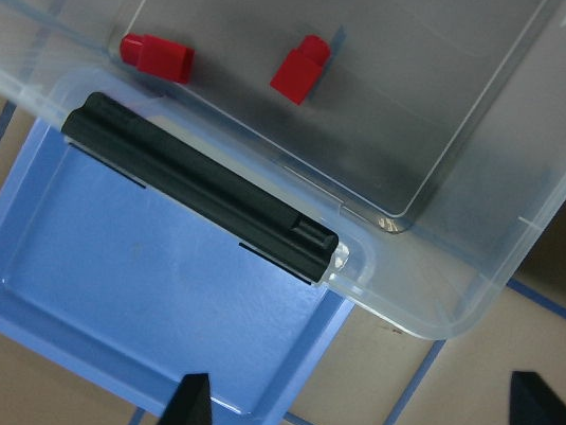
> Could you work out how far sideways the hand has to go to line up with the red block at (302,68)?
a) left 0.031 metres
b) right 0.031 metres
a
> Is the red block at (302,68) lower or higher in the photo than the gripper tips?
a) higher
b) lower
a
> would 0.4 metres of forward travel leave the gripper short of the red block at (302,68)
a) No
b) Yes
a
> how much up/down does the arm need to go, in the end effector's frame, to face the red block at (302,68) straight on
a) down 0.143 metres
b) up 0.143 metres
b
